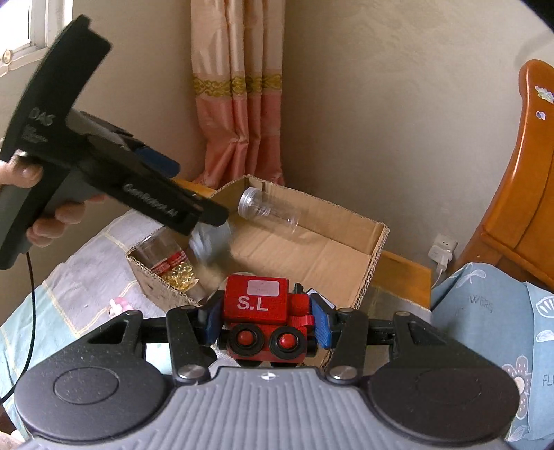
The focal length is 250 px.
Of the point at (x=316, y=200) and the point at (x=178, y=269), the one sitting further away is the point at (x=316, y=200).
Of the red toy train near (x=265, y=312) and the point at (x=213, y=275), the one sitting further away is the point at (x=213, y=275).
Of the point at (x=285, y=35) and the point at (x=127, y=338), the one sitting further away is the point at (x=285, y=35).
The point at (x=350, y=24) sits 56.2 cm from the camera.
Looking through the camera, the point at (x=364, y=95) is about 68.5 cm away.
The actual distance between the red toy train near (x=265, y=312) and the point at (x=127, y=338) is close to 6.6 cm.
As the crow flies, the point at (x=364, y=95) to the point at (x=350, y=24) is 24.7 cm.
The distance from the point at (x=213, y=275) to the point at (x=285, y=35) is 84.3 cm.
